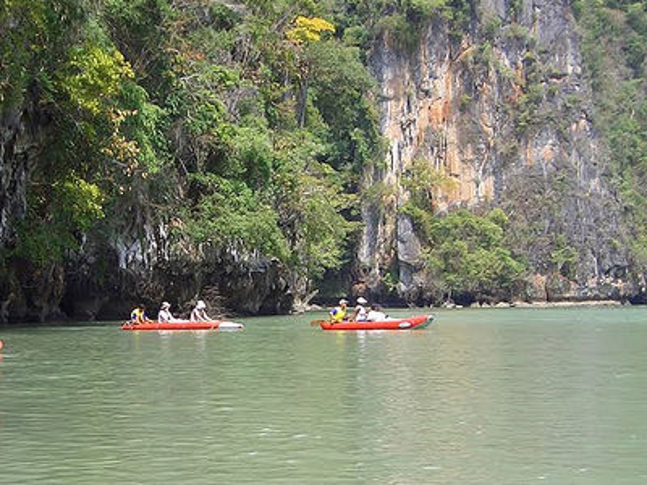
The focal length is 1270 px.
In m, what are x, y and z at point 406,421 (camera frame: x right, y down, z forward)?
(0.76, 1.63, 11.66)

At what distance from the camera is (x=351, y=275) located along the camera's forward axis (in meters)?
62.8

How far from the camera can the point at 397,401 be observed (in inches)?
523

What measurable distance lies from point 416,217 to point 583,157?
15.7 metres

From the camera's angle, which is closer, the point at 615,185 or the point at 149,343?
the point at 149,343

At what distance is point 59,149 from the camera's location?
3096cm

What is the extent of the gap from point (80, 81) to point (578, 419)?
19605 millimetres

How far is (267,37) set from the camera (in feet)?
149

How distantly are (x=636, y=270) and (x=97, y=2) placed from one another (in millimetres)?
52196

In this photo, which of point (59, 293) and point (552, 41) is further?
point (552, 41)

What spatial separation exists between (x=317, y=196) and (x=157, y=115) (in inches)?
464

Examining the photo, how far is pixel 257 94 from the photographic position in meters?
43.2

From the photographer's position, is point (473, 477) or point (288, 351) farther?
point (288, 351)

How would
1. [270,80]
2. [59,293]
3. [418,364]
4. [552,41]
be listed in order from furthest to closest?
[552,41] > [270,80] > [59,293] > [418,364]

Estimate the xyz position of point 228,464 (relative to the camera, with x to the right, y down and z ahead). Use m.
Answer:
(-0.68, 1.61, 9.16)

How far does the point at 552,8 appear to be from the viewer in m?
79.4

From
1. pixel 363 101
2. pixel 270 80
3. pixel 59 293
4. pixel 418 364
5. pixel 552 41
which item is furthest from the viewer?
pixel 552 41

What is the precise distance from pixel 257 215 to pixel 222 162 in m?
2.11

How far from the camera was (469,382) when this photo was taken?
1550 centimetres

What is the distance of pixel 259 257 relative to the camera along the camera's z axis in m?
42.9

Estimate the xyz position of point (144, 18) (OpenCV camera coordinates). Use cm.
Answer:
(-496, -624, 3502)

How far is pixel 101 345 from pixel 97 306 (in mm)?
16423

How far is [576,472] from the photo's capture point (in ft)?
29.5
